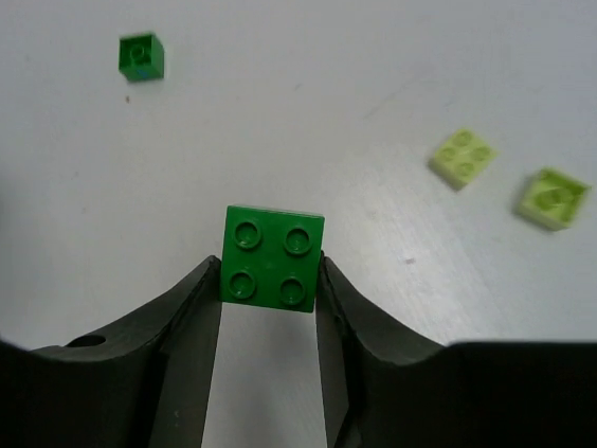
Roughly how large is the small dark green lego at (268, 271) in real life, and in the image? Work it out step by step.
Real size ~ 3.1 cm
Opposite edges: (265, 306), (276, 211)
Size in pixels = sqrt((276 - 265)**2 + (306 - 211)**2) = 96 px
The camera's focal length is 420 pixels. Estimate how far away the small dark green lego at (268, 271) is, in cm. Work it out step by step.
Distance = focal length * real size / size in pixels = 420 * 3.1 / 96 = 13.6 cm
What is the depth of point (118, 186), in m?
0.354
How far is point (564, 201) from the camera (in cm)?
27.4
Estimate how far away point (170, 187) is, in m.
0.346
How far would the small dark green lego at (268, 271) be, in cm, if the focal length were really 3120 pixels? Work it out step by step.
Distance = focal length * real size / size in pixels = 3120 * 3.1 / 96 = 100.8 cm
